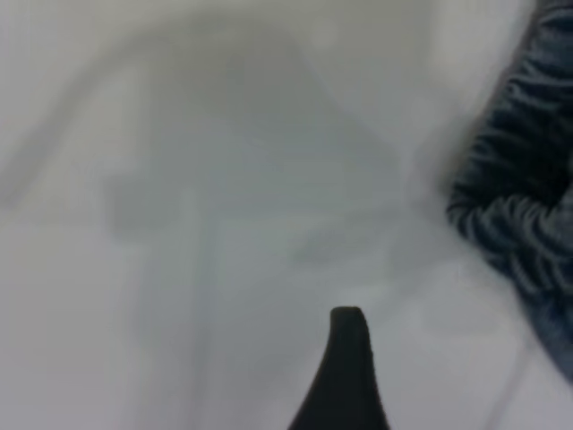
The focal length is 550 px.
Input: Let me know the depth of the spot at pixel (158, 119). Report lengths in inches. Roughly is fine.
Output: 5 inches
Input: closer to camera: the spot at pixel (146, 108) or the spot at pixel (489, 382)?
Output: the spot at pixel (146, 108)
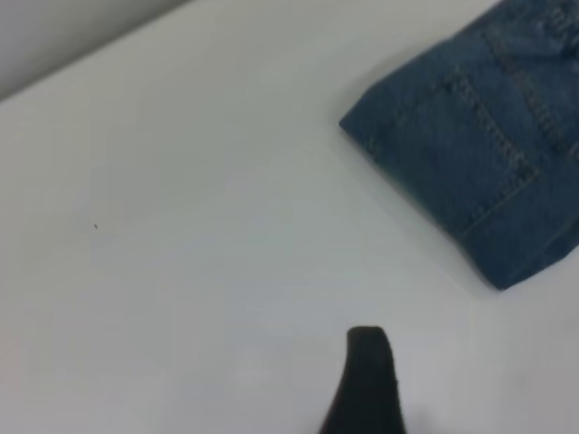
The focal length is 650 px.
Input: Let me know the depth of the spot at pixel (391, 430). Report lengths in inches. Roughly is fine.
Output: 4 inches
